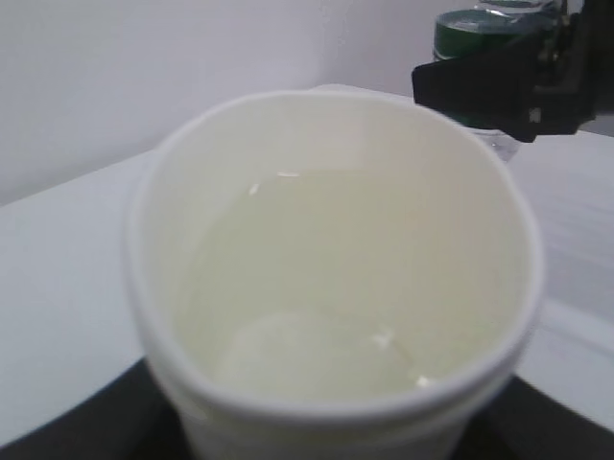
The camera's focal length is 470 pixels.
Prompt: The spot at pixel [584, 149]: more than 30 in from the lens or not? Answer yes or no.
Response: No.

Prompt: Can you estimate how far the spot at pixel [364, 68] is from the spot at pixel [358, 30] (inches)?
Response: 2.1 in.

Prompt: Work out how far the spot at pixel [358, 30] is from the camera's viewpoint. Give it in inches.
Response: 26.8 in.

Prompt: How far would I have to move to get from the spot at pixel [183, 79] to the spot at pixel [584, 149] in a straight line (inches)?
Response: 16.3 in.

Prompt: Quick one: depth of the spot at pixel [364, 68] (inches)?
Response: 27.7 in.

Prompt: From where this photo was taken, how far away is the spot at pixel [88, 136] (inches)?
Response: 16.5 in.

